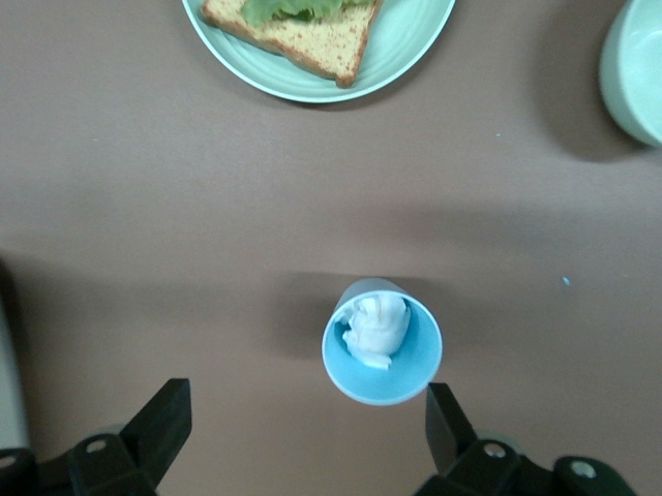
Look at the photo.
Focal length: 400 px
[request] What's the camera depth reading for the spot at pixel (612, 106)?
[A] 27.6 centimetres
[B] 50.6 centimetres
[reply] A
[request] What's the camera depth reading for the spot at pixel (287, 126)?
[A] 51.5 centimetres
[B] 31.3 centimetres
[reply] B
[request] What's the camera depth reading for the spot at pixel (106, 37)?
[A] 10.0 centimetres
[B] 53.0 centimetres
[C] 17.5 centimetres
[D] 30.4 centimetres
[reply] D
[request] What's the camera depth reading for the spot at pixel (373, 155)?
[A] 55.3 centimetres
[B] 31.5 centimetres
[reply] B
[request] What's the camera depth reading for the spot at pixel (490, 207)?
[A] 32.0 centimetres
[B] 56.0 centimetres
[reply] A
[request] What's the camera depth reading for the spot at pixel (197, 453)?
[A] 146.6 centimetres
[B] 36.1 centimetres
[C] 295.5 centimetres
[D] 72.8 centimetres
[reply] B
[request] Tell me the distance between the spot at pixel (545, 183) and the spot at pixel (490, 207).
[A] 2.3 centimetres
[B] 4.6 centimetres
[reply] B
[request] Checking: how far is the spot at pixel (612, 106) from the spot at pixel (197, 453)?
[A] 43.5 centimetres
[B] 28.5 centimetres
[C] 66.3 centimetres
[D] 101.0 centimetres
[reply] A
